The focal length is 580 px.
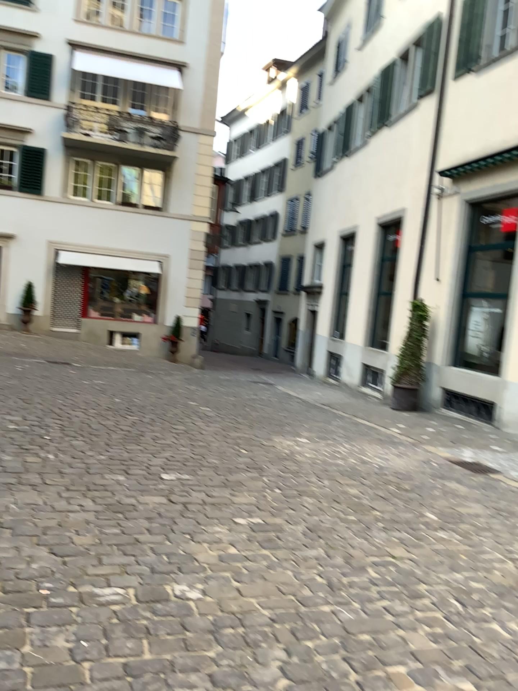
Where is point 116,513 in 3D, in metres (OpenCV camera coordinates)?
(-0.87, 1.07, 3.51)

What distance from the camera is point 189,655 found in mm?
2160

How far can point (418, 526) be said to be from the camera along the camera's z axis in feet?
13.1

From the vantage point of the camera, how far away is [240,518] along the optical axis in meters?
3.69

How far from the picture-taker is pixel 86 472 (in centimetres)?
425

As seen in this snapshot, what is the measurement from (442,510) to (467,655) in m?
2.11

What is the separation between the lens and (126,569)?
276 centimetres

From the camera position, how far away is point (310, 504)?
4172 millimetres

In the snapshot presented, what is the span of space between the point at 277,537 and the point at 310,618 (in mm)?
916

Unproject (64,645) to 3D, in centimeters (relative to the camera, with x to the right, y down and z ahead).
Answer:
(-71, 113, 212)

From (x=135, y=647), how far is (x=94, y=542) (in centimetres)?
96

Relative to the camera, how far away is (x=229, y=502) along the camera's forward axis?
4.00 metres

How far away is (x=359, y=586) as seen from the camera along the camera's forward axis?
2.92 m

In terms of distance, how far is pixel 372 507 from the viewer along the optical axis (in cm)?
429

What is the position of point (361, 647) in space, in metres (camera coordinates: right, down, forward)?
(0.42, 1.27, 2.36)
